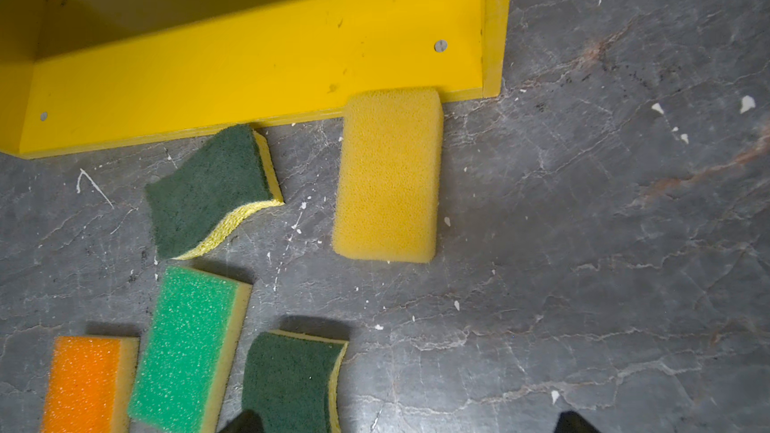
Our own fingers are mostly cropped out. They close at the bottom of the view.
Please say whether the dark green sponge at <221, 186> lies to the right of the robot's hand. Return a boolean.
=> False
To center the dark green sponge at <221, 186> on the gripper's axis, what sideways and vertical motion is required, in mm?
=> Move 148 millimeters left and 23 millimeters up.
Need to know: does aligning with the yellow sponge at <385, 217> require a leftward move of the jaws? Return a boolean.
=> True
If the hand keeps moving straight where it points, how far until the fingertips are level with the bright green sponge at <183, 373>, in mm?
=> 106 millimeters or so.
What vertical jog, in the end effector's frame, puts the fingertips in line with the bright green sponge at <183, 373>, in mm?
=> The gripper should go 94 millimeters down.
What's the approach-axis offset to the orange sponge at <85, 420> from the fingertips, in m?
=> 0.103 meters forward.
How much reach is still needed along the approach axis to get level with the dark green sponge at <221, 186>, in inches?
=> I'd say 7.0 inches.
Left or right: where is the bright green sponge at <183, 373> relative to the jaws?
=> left
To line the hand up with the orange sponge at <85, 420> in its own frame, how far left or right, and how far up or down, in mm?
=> Move 266 millimeters left and 140 millimeters down.
